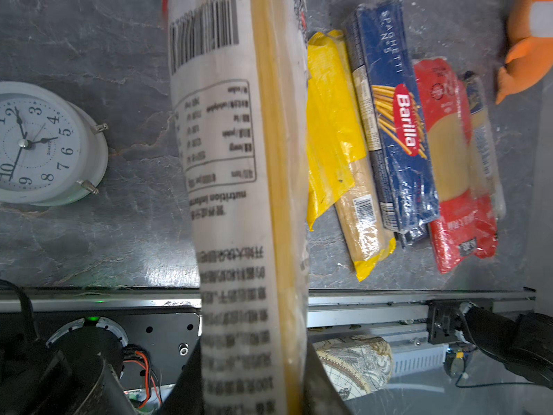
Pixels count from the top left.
Relative to the camera, pixel [143, 261] sits at a depth of 22.8 centimeters.
Out of pixel [468, 56] and pixel [61, 213], the one further from the camera is pixel [468, 56].
From the viewpoint of this photo, pixel [253, 146] is 5.9 centimeters away.
